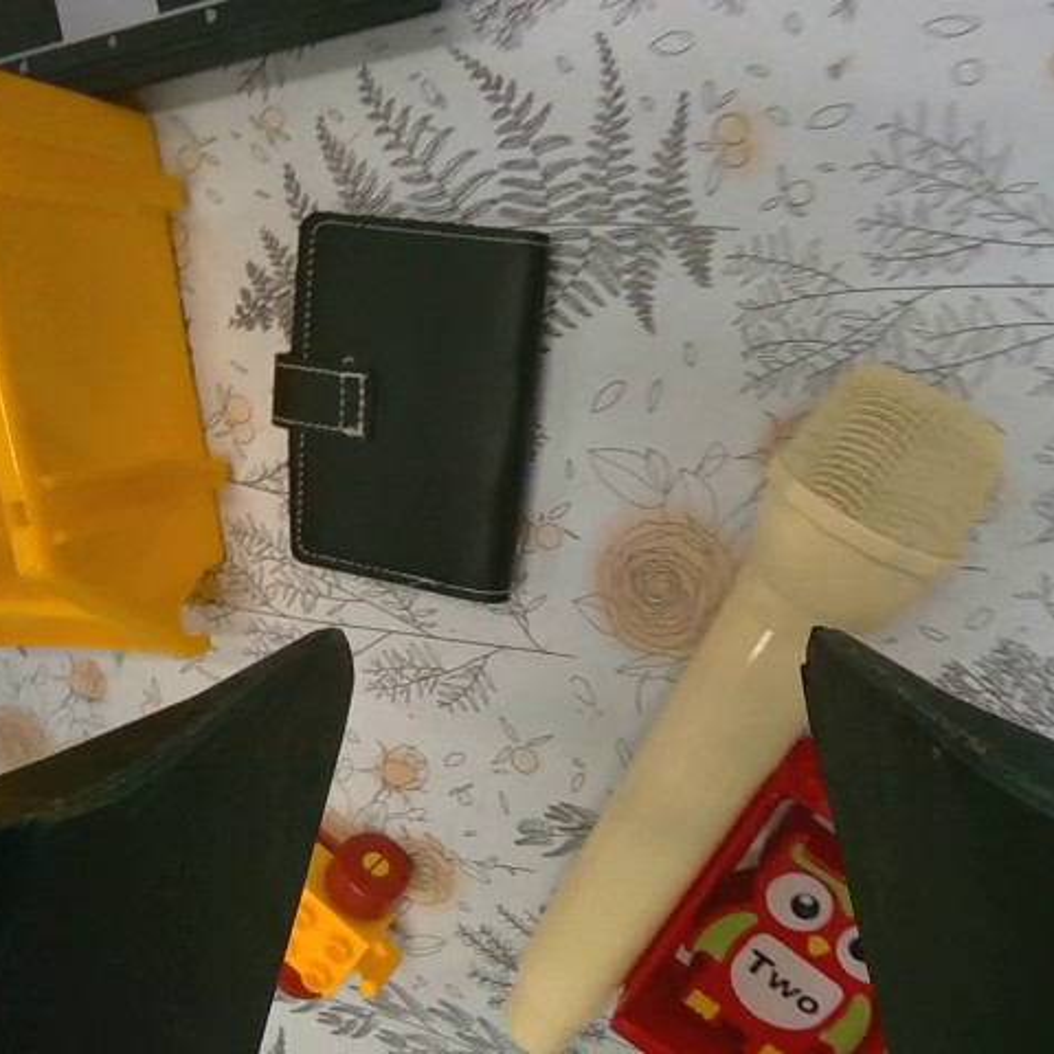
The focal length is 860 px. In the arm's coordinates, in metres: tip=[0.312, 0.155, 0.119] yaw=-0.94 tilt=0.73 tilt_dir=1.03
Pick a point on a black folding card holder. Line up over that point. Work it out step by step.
Black folding card holder: pixel (409, 374)
Spot straight below the gripper: (698, 537)
Error right in the picture ≈ -0.079 m
Error up in the picture ≈ 0.046 m
Picture right, in the arm's axes = (cos(yaw), sin(yaw)) = (cos(-0.94), sin(-0.94)) = (0.590, -0.808)
Picture up, in the arm's axes = (-sin(yaw), cos(yaw)) = (0.808, 0.590)
Move = error right · picture right + error up · picture up = -0.079 · (0.590, -0.808) + 0.046 · (0.808, 0.590) = (-0.009, 0.091) m
Target = tip + move = (0.312, 0.155) + (-0.009, 0.091) = (0.303, 0.246) m
Length of the move = √((-0.009)² + 0.091²) = 0.091 m
Lined up before the move (within 0.02 m)? 0.091 ≥ 0.02, so no
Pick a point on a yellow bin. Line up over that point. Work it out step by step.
Yellow bin: pixel (47, 517)
Spot straight below the gripper: (698, 537)
Error right in the picture ≈ -0.155 m
Error up in the picture ≈ 0.009 m
Picture right, in the arm's axes = (cos(yaw), sin(yaw)) = (cos(-0.94), sin(-0.94)) = (0.590, -0.808)
Picture up, in the arm's axes = (-sin(yaw), cos(yaw)) = (0.808, 0.590)
Move = error right · picture right + error up · picture up = -0.155 · (0.590, -0.808) + 0.009 · (0.808, 0.590) = (-0.084, 0.131) m
Target = tip + move = (0.312, 0.155) + (-0.084, 0.131) = (0.228, 0.286) m
Length of the move = √((-0.084)² + 0.131²) = 0.156 m
Lined up before the move (within 0.02 m)? 0.156 ≥ 0.02, so no
